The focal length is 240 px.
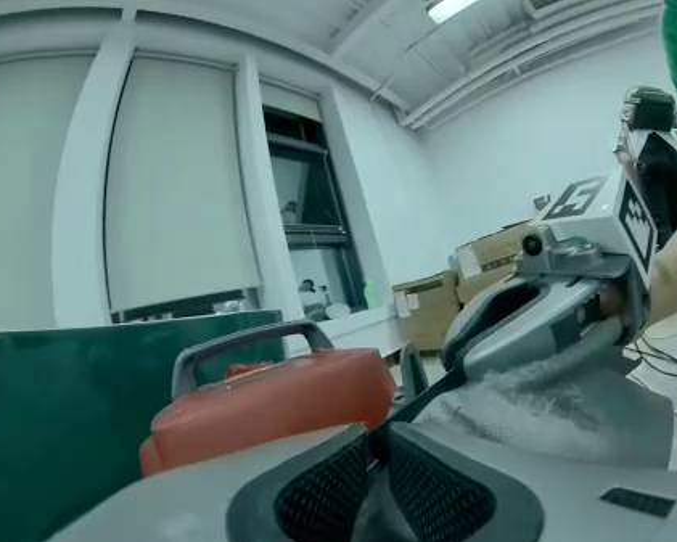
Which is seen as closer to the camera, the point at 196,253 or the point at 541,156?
the point at 196,253

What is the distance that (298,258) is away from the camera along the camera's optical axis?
1.797 m

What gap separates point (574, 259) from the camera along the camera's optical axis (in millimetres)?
122

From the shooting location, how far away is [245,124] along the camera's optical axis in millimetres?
1483

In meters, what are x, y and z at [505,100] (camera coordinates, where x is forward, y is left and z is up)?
(2.115, -1.767, 1.998)

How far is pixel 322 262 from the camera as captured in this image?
194.1cm

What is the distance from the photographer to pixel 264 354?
56.9cm

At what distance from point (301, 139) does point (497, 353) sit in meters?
2.385

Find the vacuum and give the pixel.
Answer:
(272, 396)

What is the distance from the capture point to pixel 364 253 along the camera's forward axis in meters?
1.894

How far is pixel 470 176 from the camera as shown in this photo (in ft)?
8.204

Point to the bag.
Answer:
(563, 402)

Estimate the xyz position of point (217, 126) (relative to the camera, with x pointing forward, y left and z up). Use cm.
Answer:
(148.7, 81.0, 97.1)

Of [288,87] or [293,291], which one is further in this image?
[288,87]

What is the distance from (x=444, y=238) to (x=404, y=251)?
0.794 metres

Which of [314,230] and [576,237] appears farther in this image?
[314,230]

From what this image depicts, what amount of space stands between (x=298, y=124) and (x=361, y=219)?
1.094 metres

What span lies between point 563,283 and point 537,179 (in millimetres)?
2780

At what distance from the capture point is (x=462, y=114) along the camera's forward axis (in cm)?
251.0
